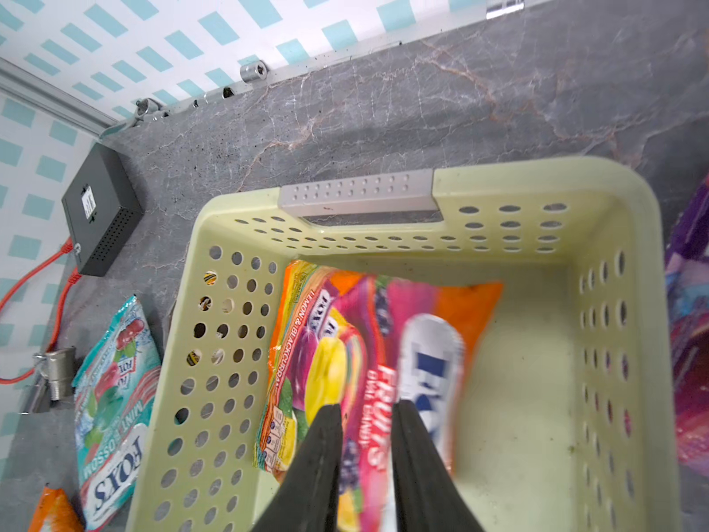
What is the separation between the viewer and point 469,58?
212 mm

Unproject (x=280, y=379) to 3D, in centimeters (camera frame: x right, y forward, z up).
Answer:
(-5.0, 20.8, -7.2)

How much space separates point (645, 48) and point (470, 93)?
96mm

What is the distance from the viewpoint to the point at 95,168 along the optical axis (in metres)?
0.42

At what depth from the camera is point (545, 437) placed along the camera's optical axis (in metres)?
0.15

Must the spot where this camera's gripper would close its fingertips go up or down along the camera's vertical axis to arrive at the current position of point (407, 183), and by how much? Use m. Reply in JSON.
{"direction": "up", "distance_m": 0.081}

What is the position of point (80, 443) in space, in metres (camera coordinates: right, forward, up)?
(-0.276, 0.317, -0.167)

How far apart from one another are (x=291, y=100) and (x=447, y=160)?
17.9cm

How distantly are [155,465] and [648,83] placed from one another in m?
0.34

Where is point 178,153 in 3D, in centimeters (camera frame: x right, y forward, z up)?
(-21.9, 37.7, 13.2)

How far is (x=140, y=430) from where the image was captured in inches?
10.76

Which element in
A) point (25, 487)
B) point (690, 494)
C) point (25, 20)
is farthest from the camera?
point (25, 487)

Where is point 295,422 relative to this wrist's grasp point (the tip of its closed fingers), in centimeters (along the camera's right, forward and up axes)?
(-4.2, 10.1, -4.6)

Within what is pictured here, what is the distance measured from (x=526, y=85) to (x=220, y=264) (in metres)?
0.23

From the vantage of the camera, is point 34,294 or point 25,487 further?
point 34,294

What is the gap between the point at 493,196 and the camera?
0.11 m

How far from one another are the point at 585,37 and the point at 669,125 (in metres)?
0.07

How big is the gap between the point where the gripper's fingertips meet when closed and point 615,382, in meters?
0.08

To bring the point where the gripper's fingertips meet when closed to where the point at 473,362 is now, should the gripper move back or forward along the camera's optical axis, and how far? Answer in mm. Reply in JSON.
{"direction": "forward", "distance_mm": 74}

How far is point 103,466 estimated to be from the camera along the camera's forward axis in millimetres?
294

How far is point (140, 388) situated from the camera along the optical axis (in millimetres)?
288

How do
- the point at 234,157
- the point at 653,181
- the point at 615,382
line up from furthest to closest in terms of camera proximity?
the point at 234,157, the point at 653,181, the point at 615,382

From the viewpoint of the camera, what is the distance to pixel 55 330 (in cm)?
42.8

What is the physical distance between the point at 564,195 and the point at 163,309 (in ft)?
1.20

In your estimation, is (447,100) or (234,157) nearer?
(447,100)

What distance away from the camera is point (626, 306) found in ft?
0.29
